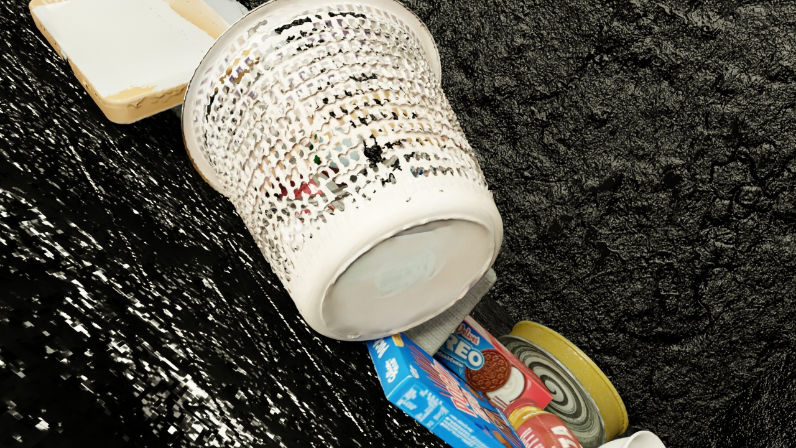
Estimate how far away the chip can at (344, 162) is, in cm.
90.9
